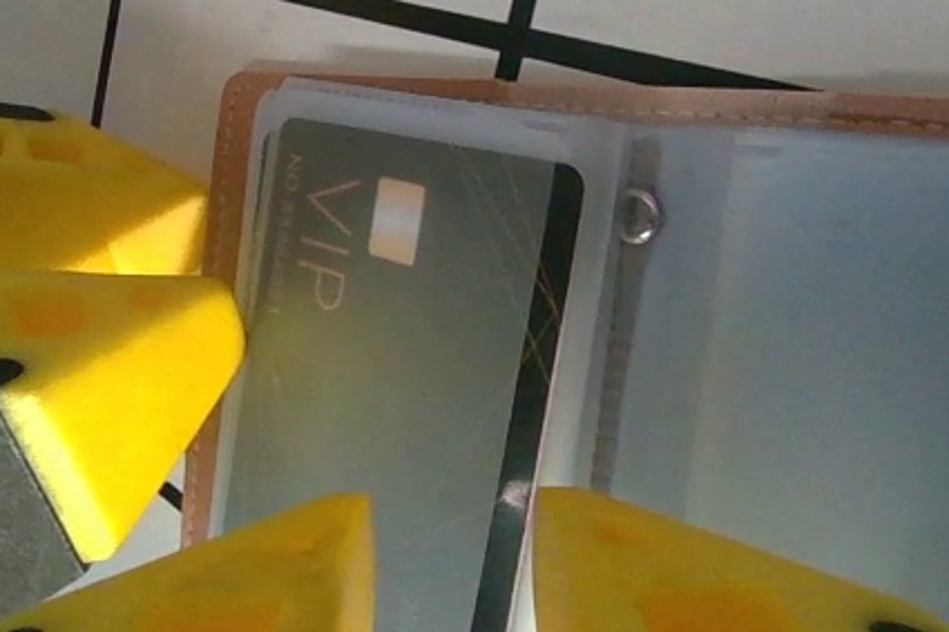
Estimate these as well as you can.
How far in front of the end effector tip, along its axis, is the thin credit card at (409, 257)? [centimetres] Around 3.7 centimetres to go.
